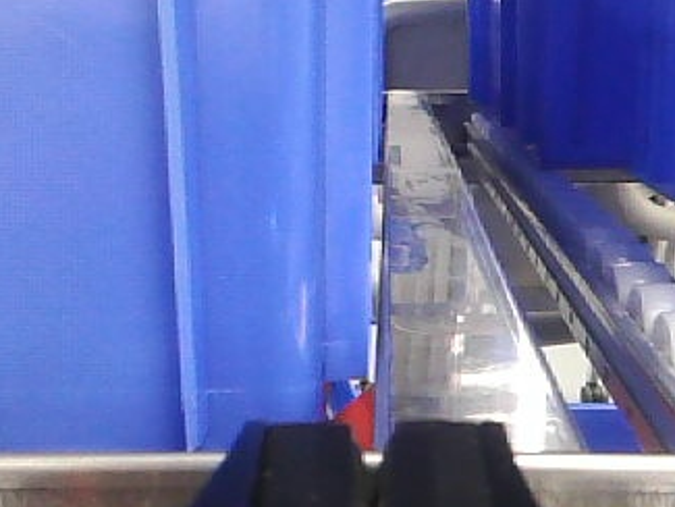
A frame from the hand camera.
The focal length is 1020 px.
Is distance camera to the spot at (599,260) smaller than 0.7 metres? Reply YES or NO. YES
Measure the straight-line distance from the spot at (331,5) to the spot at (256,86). 0.03 metres
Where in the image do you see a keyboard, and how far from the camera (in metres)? This image doesn't seem to have a keyboard in it.
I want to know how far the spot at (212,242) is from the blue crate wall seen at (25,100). 0.05 metres
